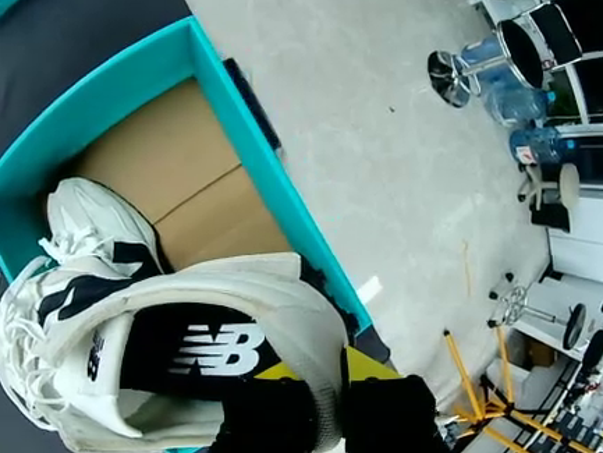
What's farther from the viewpoint: the surface at (315, 64) or the surface at (550, 282)? Answer: the surface at (550, 282)
Need the closer of the surface at (513, 66) and the surface at (547, 60) to the camera. Answer: the surface at (513, 66)
Depth reading at the surface at (350, 237) in metres? Answer: 1.31 m
